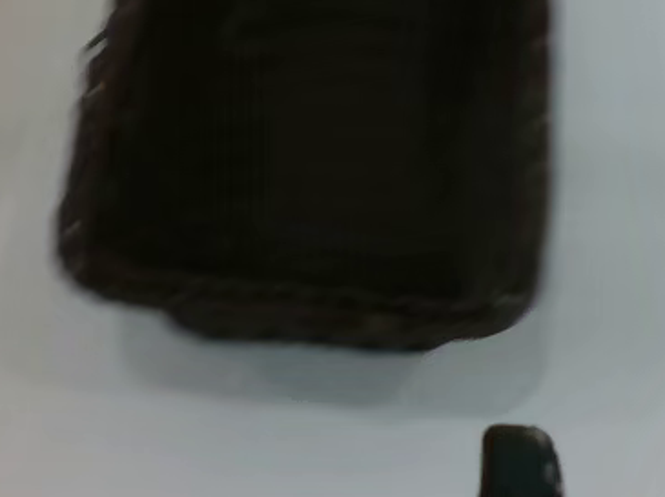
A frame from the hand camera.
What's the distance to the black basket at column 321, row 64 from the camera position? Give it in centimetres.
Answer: about 59.4 centimetres
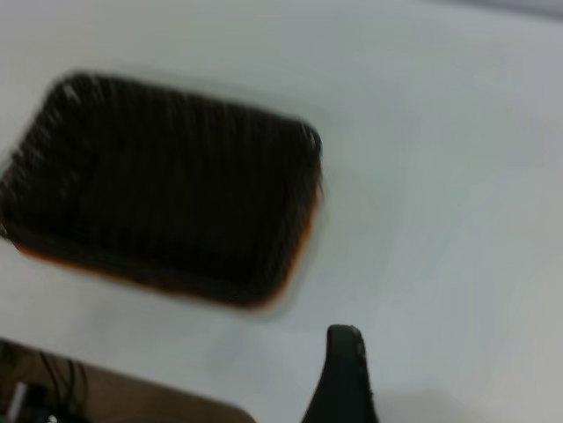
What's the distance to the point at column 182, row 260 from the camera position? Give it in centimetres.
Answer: about 61.4 centimetres
